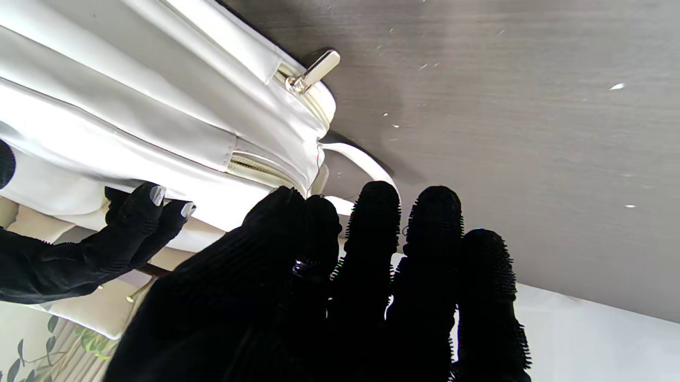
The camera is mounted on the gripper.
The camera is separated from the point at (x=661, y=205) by 19.1 centimeters.
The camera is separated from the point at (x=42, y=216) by 75.5 centimeters.
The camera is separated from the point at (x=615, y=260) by 28.3 centimeters.
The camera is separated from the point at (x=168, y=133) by 14.4 centimeters.
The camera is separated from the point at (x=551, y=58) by 13.0 centimeters.
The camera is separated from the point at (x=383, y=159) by 25.9 centimeters.
